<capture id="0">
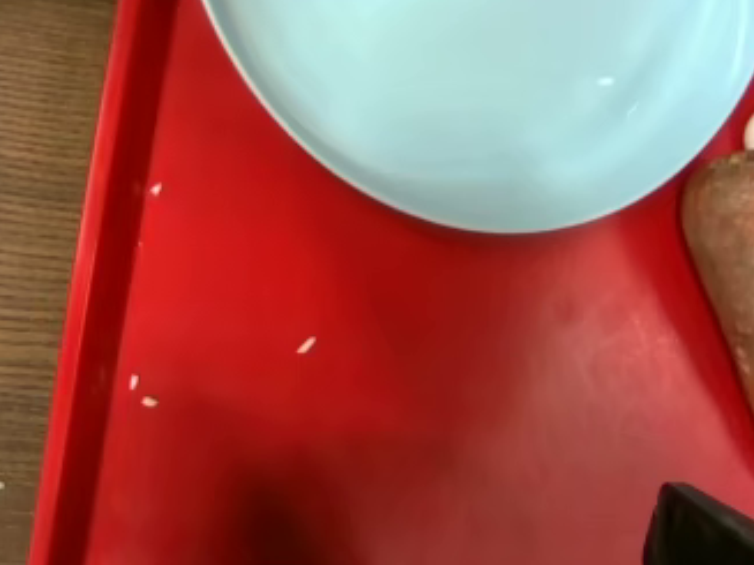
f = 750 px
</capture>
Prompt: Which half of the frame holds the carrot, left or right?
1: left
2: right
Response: 2

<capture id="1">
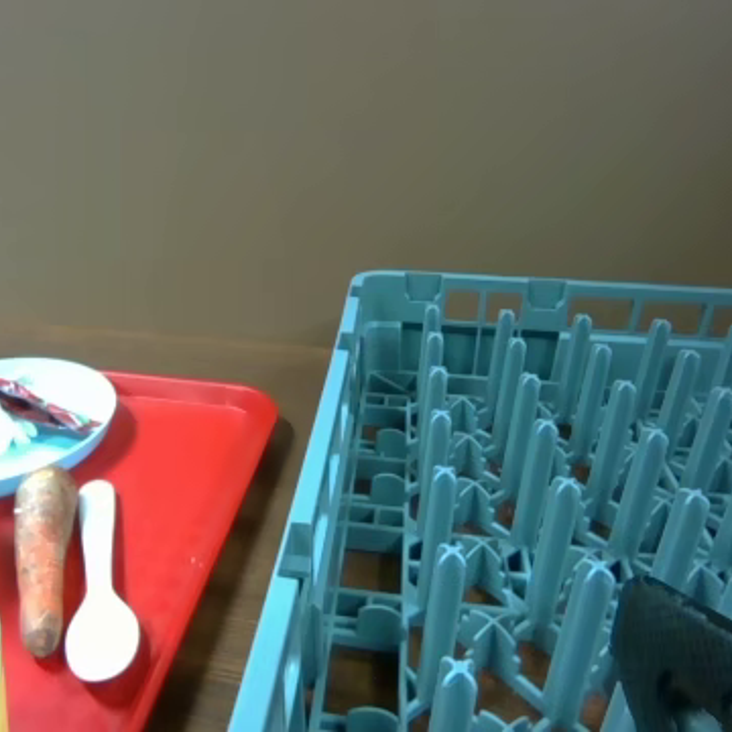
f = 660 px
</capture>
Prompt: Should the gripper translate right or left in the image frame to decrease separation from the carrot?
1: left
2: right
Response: 1

